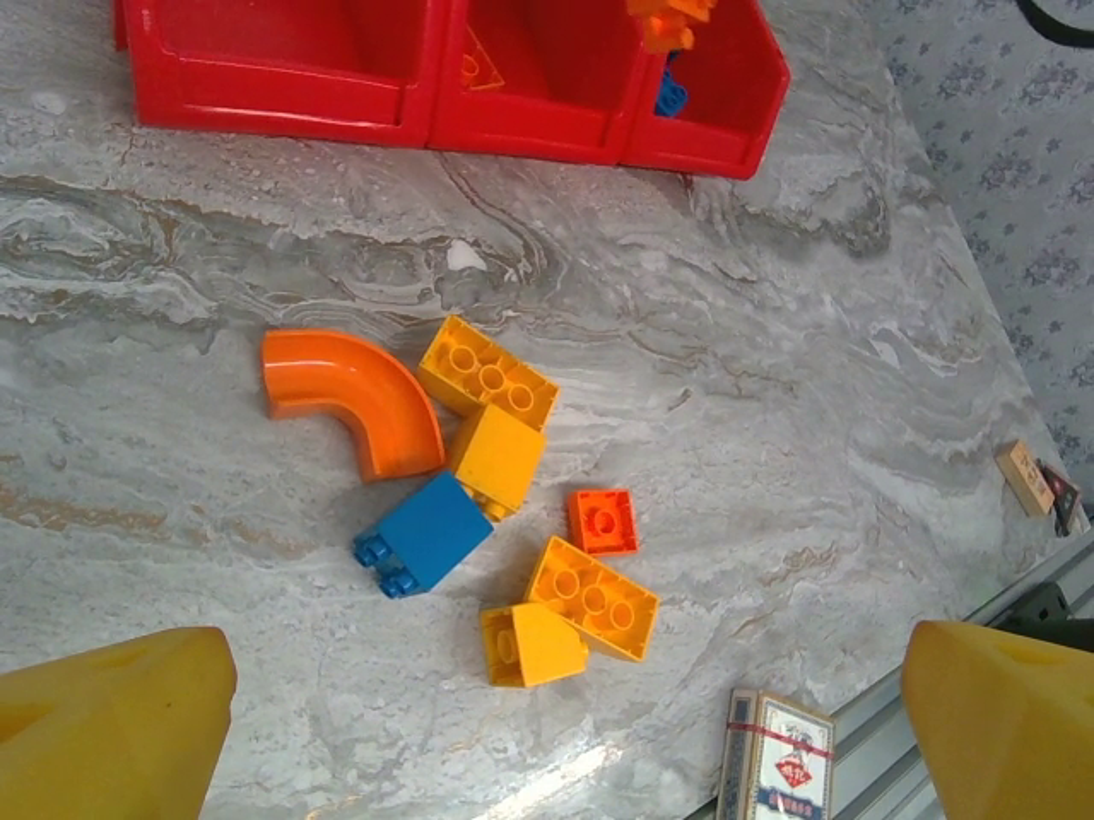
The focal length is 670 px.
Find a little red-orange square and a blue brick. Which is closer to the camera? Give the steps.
Little red-orange square: pixel (602, 520), depth ≈ 32.8 cm
Blue brick: pixel (428, 535), depth ≈ 25.7 cm
Depths: 25.7 < 32.8
Closer to the camera: blue brick
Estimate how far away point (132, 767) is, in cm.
7.4
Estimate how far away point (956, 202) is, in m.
0.737
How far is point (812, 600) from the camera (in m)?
0.400
